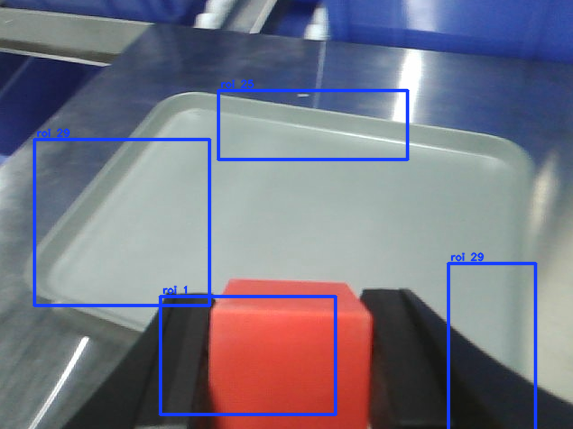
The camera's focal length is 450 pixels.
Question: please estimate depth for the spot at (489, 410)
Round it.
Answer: 7 cm

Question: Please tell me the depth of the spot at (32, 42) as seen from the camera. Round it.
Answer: 66 cm

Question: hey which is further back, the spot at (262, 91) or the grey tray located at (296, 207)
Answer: the spot at (262, 91)

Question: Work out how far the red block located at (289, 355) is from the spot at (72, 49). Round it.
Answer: 69 cm

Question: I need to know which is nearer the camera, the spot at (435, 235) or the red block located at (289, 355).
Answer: the red block located at (289, 355)

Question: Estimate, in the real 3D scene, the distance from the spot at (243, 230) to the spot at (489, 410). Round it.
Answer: 29 cm

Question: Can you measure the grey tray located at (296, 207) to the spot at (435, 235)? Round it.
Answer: 11 cm

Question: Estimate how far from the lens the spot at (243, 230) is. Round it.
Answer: 35 cm

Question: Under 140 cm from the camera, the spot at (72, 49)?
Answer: yes

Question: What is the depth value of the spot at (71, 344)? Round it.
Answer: 31 cm

